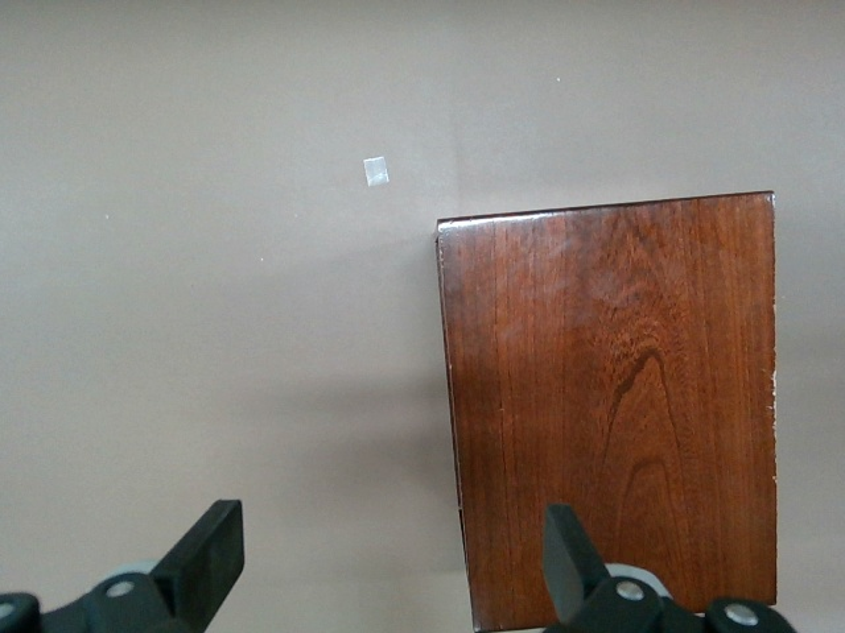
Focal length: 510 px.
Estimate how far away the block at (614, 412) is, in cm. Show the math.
Actual span ≈ 25.6 cm
Opposite edges: (452, 426), (773, 399)
Apparent span = sqrt((773 - 452)^2 + (426 - 399)^2) = 322 px
Depth = focal length * actual span / apparent span = 510 * 25.6 / 322 = 40.5 cm
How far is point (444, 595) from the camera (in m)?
0.642
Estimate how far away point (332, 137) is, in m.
0.574
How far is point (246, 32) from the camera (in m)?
0.560
